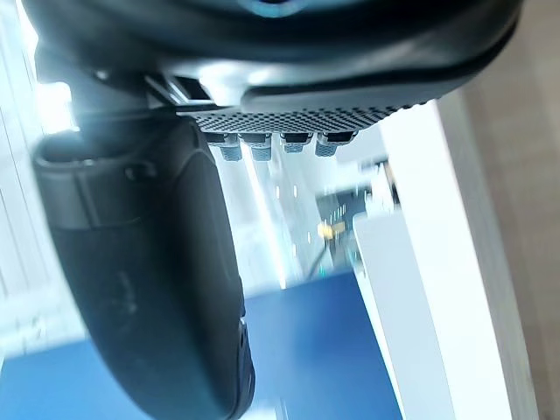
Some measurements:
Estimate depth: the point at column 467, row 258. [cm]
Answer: 18.6 centimeters
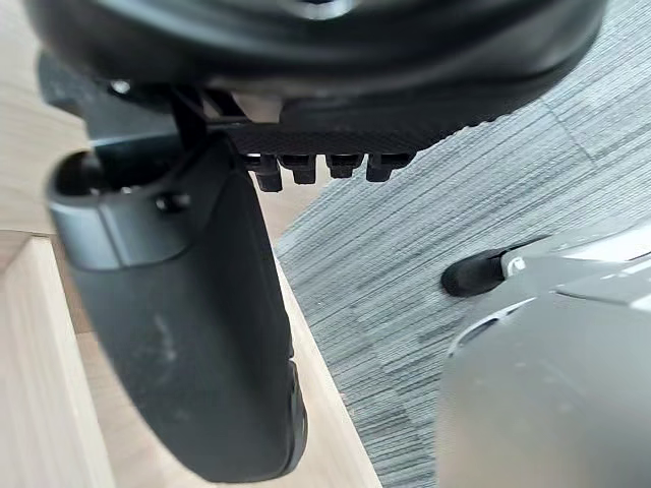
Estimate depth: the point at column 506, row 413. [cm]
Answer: 9.4 centimeters
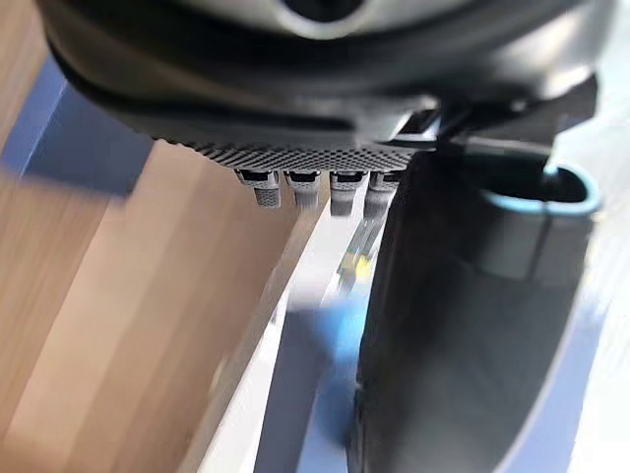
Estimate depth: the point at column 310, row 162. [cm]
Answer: 8.1 centimeters
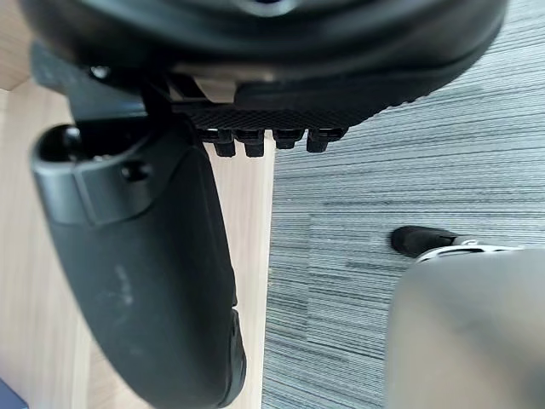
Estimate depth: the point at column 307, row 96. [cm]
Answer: 5.6 centimeters
